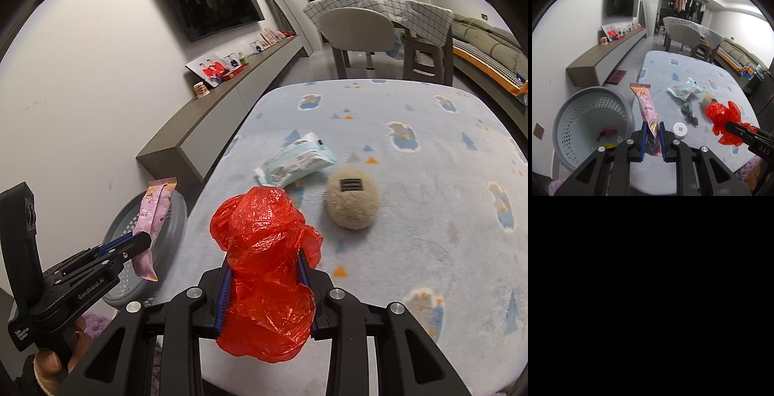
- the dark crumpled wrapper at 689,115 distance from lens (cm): 23.8
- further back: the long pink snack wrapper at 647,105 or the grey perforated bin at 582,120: grey perforated bin
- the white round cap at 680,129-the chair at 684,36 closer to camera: white round cap
